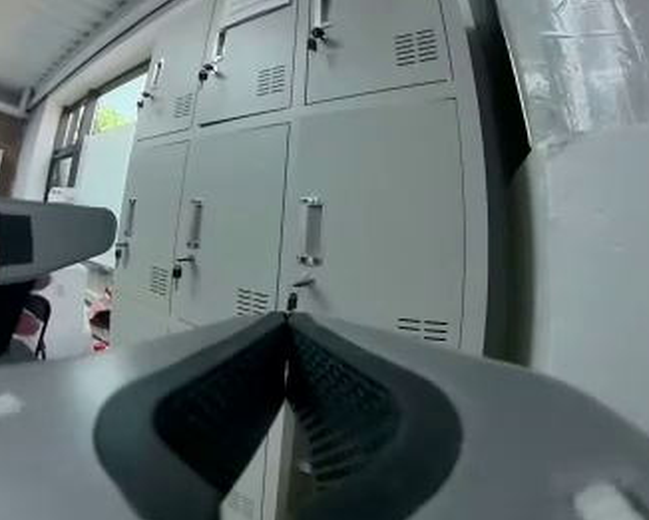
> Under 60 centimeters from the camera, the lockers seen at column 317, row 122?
Yes.
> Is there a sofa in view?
No.
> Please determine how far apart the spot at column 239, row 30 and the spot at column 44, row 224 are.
69.9 centimeters.
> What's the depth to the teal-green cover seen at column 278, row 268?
I can't tell, because I don't see any teal-green cover.
